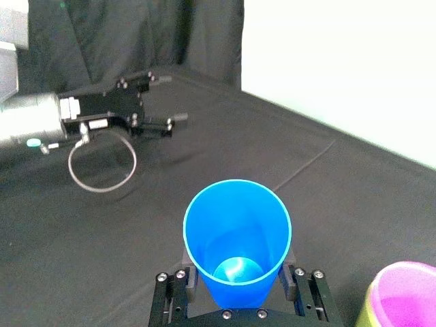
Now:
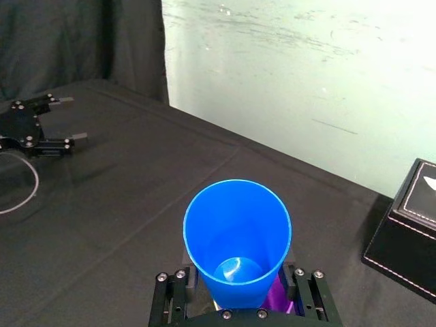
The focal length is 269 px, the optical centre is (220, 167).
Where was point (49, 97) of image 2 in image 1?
[149, 76]
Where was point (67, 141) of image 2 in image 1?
[169, 122]
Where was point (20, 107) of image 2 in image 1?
[125, 85]
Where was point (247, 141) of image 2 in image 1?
[342, 133]
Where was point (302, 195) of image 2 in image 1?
[420, 199]
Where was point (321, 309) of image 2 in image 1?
on the gripper
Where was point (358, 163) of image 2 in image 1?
out of view
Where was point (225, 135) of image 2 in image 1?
[315, 126]
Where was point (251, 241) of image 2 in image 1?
moved
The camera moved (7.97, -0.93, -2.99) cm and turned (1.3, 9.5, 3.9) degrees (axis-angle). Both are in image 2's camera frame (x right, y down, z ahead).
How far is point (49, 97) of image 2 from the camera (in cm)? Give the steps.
In image 1: (149, 76)
Lens distortion: small
With the camera's turn undone = (149, 76) rotated by (-1.3, -9.5, -3.9) degrees = (93, 84)
Parallax in x = 93 - 49 = 44 px
Pixels from centre = 93 - 220 = -127 px
Depth = (focal length * move right - pixels from centre * move ahead) / parallax = (269 * 7.97 - (-127) * (-2.99)) / 44 = (2143.93 - 379.73) / 44 = 1764.2 / 44 = 40.1 cm
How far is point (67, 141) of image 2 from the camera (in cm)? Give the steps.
In image 1: (169, 122)
Lens distortion: small
With the camera's turn undone = (169, 122) rotated by (-1.3, -9.5, -3.9) degrees = (118, 132)
Parallax in x = 118 - 67 = 51 px
Pixels from centre = 118 - 220 = -102 px
Depth = (focal length * move right - pixels from centre * move ahead) / parallax = (269 * 7.97 - (-102) * (-2.99)) / 51 = (2143.93 - 304.98) / 51 = 1838.95 / 51 = 36.1 cm
